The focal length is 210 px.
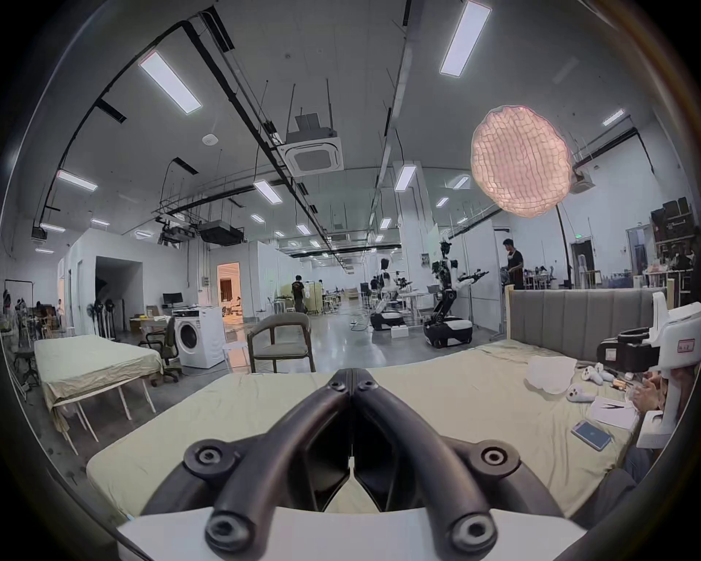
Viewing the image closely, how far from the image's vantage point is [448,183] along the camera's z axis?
7.026 metres

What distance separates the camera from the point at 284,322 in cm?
213.1

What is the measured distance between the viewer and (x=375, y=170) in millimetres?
6657

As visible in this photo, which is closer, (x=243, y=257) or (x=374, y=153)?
(x=374, y=153)

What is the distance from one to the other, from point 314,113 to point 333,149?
7.288ft

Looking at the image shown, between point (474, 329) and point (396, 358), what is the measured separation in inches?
68.51

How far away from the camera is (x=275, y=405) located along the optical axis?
2.544 ft

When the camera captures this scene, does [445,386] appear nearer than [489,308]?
Yes

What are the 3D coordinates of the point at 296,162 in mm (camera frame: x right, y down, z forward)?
(-981, -2132, 3262)

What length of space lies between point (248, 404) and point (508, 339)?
65.08 inches

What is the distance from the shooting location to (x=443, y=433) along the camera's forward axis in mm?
495

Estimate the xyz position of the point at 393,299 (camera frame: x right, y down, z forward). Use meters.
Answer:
(0.924, 0.405, 4.417)

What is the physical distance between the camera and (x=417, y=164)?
6.296m

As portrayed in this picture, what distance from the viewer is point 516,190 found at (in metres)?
1.128

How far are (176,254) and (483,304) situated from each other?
9419 mm

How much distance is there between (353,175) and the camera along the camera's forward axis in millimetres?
6930

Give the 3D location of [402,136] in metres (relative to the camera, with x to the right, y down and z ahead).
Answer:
(1.501, -4.238, 4.978)

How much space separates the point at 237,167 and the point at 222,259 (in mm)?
3592

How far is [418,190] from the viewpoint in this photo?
643.2 cm

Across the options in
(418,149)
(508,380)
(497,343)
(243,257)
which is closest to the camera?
(508,380)

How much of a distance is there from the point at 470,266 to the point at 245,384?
12.425ft

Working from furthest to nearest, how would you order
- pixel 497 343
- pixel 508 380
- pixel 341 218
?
pixel 341 218
pixel 497 343
pixel 508 380
